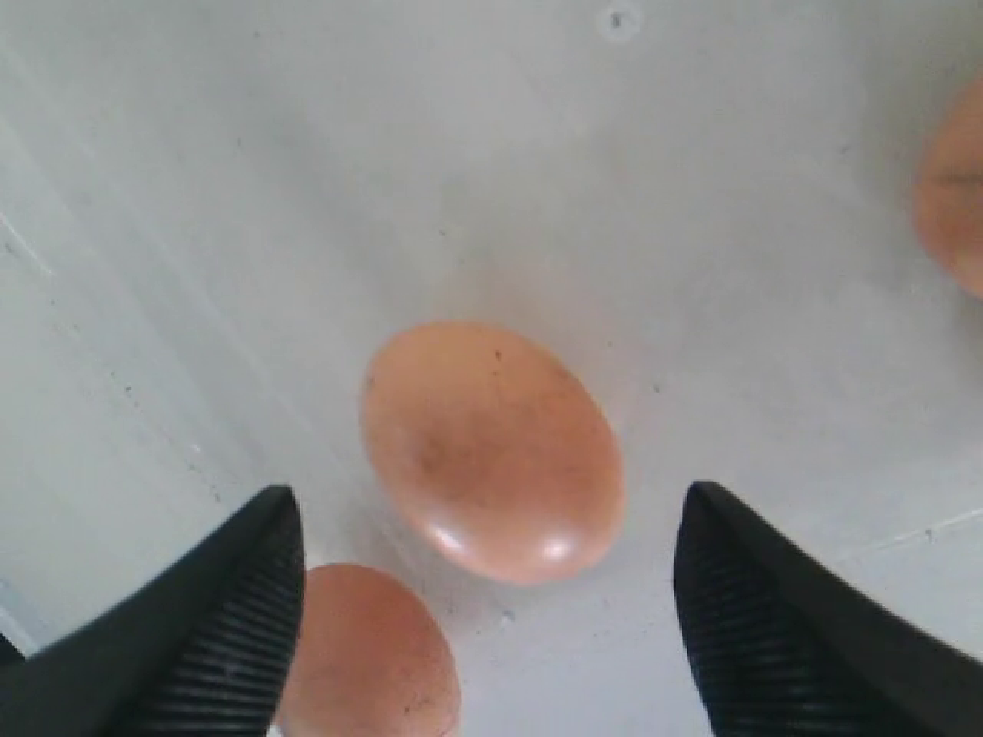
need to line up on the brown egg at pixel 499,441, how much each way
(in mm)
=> right by 3 mm / up by 9 mm
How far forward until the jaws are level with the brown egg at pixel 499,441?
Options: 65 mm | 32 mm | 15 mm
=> 15 mm
